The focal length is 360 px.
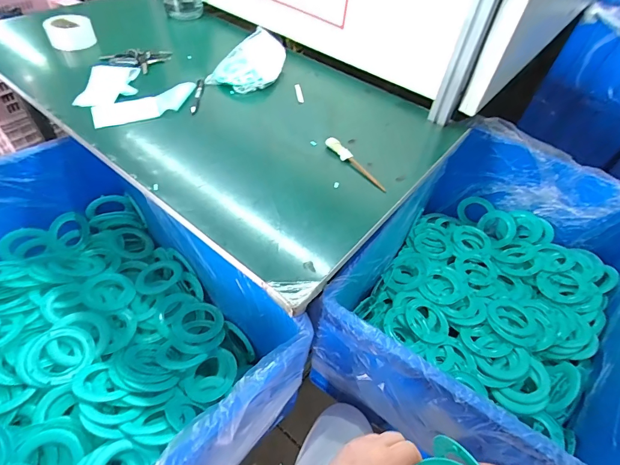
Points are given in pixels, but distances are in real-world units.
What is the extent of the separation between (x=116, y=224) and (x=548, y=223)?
116.9cm

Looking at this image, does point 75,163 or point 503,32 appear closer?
point 503,32

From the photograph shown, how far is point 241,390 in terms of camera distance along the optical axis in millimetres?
468

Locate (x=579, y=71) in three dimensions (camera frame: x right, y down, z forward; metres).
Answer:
(1.427, -0.854, 1.902)

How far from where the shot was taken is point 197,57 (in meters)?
1.200

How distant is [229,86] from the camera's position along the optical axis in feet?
2.792

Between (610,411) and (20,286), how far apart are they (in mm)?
1184

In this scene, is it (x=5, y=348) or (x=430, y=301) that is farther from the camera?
(x=430, y=301)

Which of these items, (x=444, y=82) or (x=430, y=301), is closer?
(x=444, y=82)

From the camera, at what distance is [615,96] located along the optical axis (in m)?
1.855

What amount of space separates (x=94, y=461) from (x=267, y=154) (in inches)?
35.30

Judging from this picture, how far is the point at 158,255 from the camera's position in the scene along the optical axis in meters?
0.961

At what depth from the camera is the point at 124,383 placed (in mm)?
660

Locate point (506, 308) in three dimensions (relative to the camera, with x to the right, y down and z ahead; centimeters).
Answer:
(47.7, 18.5, 87.4)

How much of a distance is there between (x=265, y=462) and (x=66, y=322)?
650 mm

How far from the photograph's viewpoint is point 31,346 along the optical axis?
2.228 ft

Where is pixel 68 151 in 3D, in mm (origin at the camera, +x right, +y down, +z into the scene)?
(-536, -179, 798)

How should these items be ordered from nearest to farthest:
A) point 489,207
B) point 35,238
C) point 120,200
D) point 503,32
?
1. point 503,32
2. point 35,238
3. point 120,200
4. point 489,207

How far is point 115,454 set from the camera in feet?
1.883

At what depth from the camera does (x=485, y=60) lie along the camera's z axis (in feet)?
2.331

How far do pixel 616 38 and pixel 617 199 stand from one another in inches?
59.84

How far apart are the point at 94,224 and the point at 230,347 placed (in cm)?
48.5

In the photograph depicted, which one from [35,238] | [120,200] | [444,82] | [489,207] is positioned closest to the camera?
[444,82]
